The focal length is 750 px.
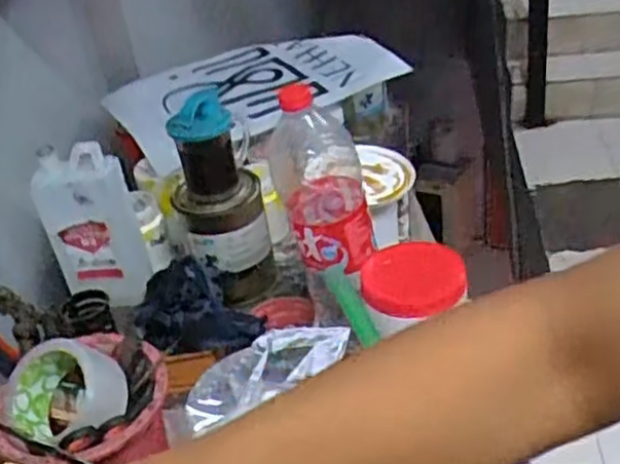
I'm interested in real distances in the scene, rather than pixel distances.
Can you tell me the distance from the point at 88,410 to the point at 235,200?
312mm

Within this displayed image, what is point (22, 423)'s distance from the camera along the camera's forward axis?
0.660 meters

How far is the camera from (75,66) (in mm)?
1314

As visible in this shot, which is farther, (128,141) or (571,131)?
(571,131)

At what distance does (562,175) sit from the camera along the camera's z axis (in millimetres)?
2540

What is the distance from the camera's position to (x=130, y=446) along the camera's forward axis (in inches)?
24.04

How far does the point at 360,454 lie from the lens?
337 millimetres

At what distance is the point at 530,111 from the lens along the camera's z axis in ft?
8.666

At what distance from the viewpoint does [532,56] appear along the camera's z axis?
2510mm

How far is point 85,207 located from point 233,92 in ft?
1.119

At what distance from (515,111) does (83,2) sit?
5.837 feet

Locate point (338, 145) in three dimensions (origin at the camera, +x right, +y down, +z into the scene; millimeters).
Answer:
(31, -94, 811)

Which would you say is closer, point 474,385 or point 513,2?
point 474,385

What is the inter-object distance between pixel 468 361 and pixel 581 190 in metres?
2.443

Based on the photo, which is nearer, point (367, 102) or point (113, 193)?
point (113, 193)

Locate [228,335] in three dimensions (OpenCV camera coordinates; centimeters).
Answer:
(-8.6, 11.0, 79.9)

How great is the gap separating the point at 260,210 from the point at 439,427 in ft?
1.988

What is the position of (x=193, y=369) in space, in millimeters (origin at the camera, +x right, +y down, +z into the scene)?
(-124, 147, 808)

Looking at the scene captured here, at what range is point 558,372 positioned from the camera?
0.316 m

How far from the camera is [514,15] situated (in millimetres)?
2646

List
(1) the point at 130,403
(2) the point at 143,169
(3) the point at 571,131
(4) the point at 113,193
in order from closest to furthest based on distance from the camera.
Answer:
(1) the point at 130,403
(4) the point at 113,193
(2) the point at 143,169
(3) the point at 571,131

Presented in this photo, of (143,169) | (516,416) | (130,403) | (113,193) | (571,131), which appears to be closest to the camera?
(516,416)

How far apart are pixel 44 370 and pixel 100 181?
0.267 metres
